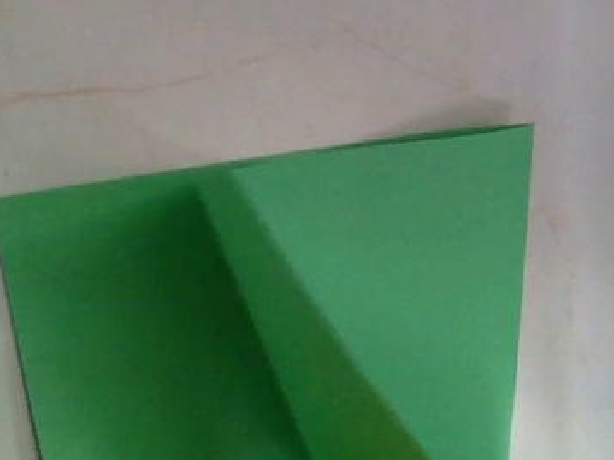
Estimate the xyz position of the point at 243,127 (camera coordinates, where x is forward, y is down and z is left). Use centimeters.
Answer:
(9.4, -1.4, 0.9)

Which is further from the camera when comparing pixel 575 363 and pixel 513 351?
pixel 575 363

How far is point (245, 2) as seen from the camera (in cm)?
9.2

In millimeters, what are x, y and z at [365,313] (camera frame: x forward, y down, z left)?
(114, 14, -10)

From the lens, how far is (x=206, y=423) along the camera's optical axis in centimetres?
9.5

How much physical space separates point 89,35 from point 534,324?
0.113 meters

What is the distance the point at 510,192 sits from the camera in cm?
13.4

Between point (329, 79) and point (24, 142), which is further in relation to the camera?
point (329, 79)

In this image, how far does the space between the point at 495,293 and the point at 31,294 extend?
0.091 metres

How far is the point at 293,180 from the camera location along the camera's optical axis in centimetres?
10.0

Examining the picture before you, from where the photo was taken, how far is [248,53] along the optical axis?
9.3 centimetres

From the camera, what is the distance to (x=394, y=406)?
0.121m

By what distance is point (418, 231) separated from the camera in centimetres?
11.9

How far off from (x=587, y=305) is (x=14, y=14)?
0.468ft

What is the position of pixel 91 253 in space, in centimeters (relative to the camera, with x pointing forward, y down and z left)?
(8.2, 0.3, 2.6)

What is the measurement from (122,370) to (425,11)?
75mm

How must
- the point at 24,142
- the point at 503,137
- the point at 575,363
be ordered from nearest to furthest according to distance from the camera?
the point at 24,142
the point at 503,137
the point at 575,363

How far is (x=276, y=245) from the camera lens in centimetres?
9.9

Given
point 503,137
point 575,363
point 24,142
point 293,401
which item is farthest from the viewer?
point 575,363

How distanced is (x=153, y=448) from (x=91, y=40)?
5.3 cm

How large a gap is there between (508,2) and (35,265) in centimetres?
9.6

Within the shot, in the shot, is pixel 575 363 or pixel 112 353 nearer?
pixel 112 353

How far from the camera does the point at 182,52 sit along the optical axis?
3.43 inches
